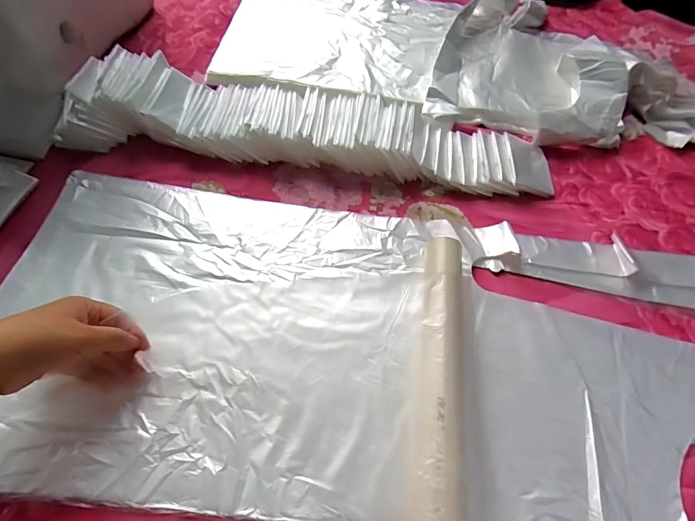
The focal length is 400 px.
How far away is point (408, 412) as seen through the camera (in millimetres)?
353

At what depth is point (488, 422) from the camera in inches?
13.85

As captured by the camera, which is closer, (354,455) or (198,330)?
(354,455)

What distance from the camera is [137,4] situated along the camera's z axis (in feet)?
1.956

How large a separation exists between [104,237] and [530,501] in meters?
0.479

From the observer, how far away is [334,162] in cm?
48.7

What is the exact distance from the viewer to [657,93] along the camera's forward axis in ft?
1.893

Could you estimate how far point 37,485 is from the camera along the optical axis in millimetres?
310

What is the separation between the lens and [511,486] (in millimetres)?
333

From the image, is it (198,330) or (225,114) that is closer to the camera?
(198,330)

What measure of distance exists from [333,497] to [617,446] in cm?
25.4

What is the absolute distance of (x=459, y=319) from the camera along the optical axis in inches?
15.03

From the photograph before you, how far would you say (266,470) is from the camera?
0.329 meters

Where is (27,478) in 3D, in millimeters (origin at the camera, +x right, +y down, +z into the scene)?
(-249, 170, 311)

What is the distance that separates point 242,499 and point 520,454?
238 millimetres

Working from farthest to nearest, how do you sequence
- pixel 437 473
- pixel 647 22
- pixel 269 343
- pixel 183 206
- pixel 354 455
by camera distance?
pixel 647 22, pixel 183 206, pixel 269 343, pixel 354 455, pixel 437 473

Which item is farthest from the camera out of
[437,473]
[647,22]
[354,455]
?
[647,22]

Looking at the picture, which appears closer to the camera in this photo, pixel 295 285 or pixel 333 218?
pixel 295 285

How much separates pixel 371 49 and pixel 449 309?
44.3cm

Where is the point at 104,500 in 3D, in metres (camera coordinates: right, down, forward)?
(-0.189, 0.186, 0.311)

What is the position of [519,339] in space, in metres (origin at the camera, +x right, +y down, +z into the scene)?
(0.174, 0.080, 0.402)

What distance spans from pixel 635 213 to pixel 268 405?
1.618 ft

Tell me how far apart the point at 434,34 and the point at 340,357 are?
0.546 meters
